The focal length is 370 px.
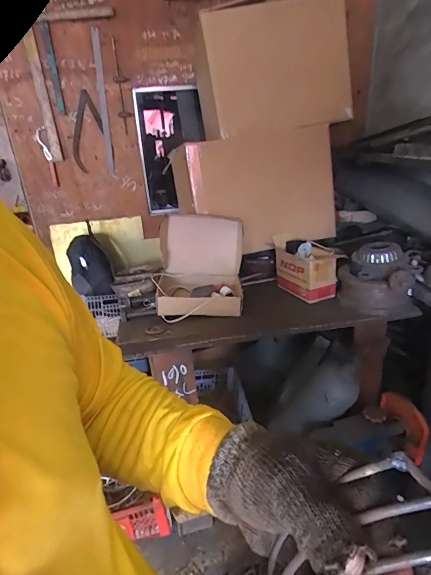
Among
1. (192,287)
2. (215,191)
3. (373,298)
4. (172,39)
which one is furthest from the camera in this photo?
(215,191)

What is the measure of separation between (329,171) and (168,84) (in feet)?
2.861

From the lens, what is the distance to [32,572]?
173mm

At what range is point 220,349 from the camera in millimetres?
1956

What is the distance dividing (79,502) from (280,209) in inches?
68.05

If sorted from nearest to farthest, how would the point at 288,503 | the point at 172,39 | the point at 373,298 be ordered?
the point at 288,503 → the point at 373,298 → the point at 172,39

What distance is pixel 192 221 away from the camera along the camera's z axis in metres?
1.307

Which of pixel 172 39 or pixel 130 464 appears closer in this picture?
pixel 130 464

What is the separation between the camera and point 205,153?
1828 mm

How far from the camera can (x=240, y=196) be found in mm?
1929

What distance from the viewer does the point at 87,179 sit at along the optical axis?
1813 millimetres

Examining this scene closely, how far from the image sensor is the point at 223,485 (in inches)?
10.38

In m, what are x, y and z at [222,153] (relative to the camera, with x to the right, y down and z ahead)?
(0.034, -0.644, 1.785)

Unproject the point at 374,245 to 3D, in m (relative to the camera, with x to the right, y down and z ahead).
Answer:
(0.519, -0.137, 1.207)

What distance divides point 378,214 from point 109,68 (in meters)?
1.366

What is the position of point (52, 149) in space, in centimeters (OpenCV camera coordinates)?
(-75.4, -63.7, 171.6)

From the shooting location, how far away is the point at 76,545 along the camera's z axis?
201 millimetres

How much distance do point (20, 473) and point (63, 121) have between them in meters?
1.811

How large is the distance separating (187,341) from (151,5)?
1430 millimetres

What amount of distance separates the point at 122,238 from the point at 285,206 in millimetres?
842

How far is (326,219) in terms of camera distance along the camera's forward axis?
1.597 m

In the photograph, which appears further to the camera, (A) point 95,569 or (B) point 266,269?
(B) point 266,269

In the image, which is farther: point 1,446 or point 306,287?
point 306,287
